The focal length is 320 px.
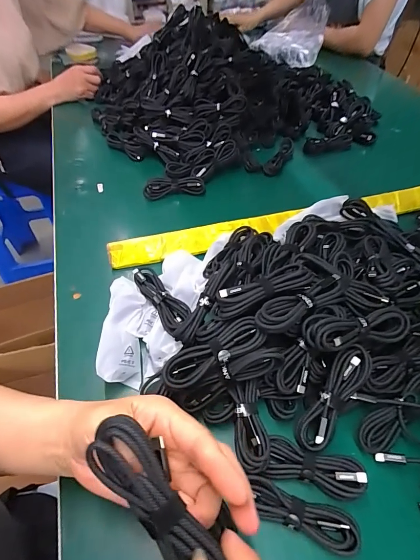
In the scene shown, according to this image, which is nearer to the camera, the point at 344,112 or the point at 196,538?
the point at 196,538

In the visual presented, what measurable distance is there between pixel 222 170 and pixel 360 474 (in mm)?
553

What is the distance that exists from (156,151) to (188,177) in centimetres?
11.9

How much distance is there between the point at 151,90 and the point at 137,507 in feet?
2.774

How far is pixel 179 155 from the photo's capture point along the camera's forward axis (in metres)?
0.667

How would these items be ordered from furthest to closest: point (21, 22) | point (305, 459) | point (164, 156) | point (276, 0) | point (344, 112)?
point (276, 0)
point (21, 22)
point (344, 112)
point (164, 156)
point (305, 459)

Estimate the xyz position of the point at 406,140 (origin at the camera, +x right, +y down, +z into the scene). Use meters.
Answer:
(0.457, -0.323, 0.770)

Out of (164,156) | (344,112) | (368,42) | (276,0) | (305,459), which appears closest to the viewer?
(305,459)

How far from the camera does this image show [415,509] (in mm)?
284

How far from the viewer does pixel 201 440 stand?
187mm

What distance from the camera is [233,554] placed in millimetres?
151

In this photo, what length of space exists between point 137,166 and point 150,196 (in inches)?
4.21

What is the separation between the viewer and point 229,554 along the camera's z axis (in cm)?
15.2

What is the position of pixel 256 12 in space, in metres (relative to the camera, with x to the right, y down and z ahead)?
(0.187, -1.062, 1.353)

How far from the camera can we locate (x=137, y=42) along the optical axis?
1082mm

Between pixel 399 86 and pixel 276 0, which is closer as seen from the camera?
pixel 399 86

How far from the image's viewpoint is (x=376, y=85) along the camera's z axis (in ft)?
3.884

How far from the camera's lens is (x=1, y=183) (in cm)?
104.2

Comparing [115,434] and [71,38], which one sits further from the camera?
[71,38]

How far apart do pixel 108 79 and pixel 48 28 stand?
499 mm

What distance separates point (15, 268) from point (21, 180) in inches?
14.73

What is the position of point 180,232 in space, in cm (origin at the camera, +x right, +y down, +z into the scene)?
(-4.4, -7.1, 49.4)

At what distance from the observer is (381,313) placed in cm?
33.1
